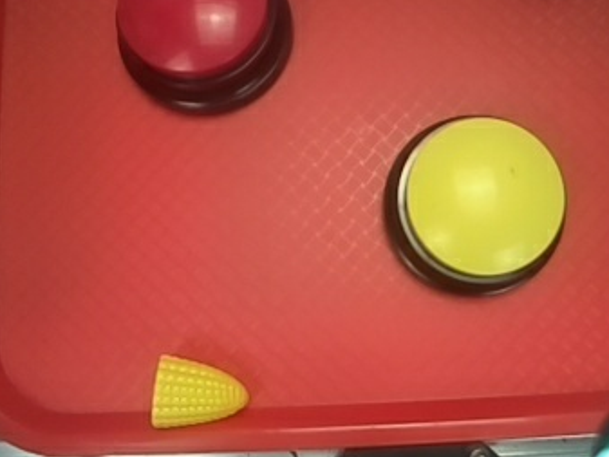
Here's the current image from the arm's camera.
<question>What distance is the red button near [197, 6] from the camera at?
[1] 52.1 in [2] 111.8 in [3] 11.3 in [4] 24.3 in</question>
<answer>3</answer>
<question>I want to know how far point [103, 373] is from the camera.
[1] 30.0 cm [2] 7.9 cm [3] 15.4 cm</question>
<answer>1</answer>
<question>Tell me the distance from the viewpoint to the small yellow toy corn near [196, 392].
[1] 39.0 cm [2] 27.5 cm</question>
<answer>2</answer>
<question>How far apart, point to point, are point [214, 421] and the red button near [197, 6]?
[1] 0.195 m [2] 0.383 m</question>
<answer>1</answer>
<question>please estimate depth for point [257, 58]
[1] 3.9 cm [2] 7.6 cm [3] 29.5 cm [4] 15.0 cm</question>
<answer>3</answer>
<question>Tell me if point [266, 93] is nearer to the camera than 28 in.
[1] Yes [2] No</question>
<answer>1</answer>
